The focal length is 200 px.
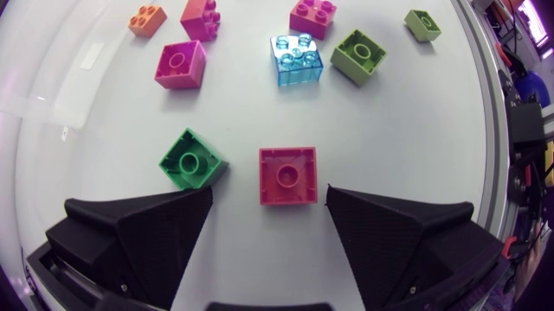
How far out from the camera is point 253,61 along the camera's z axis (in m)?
0.144

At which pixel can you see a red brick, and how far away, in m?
(288, 175), 0.113 m

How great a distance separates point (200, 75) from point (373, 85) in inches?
5.37

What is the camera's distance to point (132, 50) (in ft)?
0.516

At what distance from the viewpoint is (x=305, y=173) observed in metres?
0.116

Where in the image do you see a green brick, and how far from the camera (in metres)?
(191,160), 0.117 metres

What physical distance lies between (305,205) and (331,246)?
0.037 m

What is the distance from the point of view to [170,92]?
0.470 ft

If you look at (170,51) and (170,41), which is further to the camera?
(170,41)

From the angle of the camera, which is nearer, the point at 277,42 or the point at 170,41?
the point at 277,42

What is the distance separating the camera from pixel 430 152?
125mm

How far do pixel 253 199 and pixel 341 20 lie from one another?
0.571 ft

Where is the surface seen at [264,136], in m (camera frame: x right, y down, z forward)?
(-0.003, -0.003, 0.133)

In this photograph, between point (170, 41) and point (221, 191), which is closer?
point (221, 191)

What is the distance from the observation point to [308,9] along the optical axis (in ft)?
0.433

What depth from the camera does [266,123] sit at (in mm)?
135

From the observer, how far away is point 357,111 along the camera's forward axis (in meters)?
0.134

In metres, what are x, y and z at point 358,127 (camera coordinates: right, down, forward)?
(0.065, -0.010, 0.131)

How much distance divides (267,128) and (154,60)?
0.128 m
